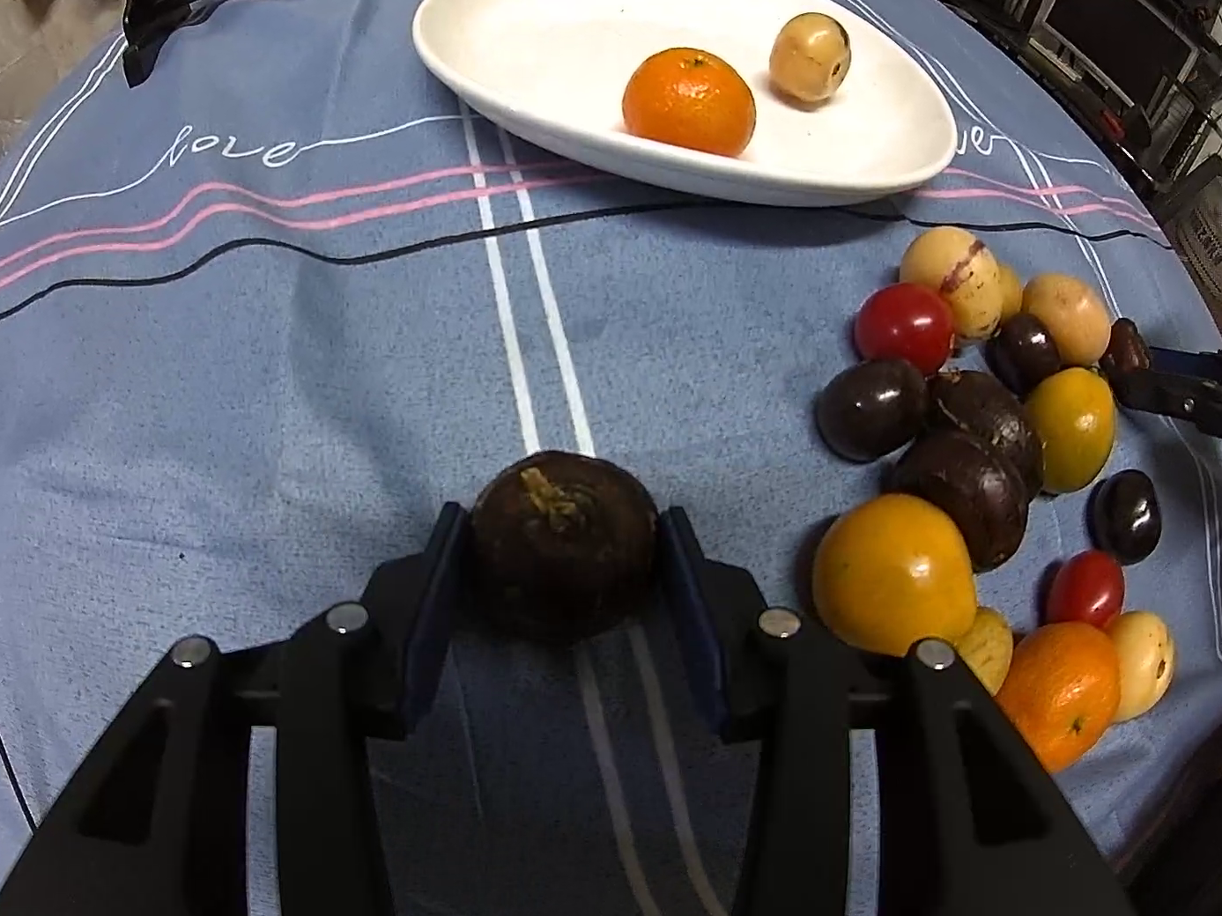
Please work out how wide the dark brown fruit at (x=564, y=547) is.
[1] 38 millimeters
[2] 75 millimeters
-> [1]
What's the distance from my viewpoint to the dark brown fruit at (x=564, y=547)?
[1] 101 millimeters
[2] 58 millimeters
-> [1]
Of the white dish at (x=492, y=43) and the counter at (x=210, y=369), which sits deeper in the scene?
[1] the white dish
[2] the counter
-> [1]
how far is the counter at (x=210, y=369) from the dark brown fruit at (x=564, y=547) in real life
[1] 54 millimeters
[2] 116 millimeters
[3] 25 millimeters
-> [2]
